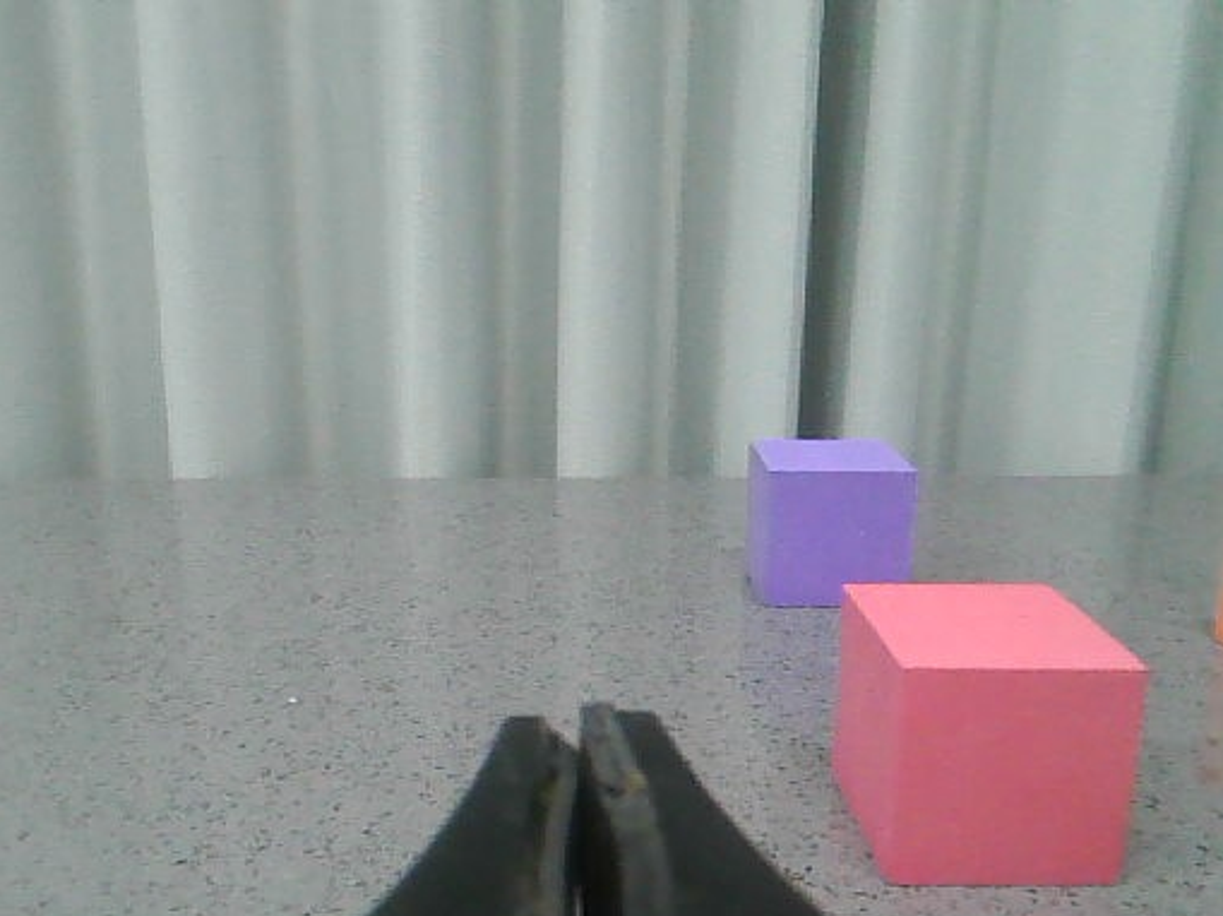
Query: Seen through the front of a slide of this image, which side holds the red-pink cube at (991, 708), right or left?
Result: right
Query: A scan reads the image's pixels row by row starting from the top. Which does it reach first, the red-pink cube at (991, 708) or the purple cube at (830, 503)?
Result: the purple cube
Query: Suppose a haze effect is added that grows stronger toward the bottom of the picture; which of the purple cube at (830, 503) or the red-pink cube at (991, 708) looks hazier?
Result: the red-pink cube
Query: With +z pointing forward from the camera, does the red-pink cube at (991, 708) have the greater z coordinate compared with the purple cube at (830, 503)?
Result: no
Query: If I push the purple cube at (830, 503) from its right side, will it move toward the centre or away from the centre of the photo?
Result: toward the centre
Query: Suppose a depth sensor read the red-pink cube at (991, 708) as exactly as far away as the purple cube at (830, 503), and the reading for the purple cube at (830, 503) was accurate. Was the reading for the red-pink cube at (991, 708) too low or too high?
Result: too high
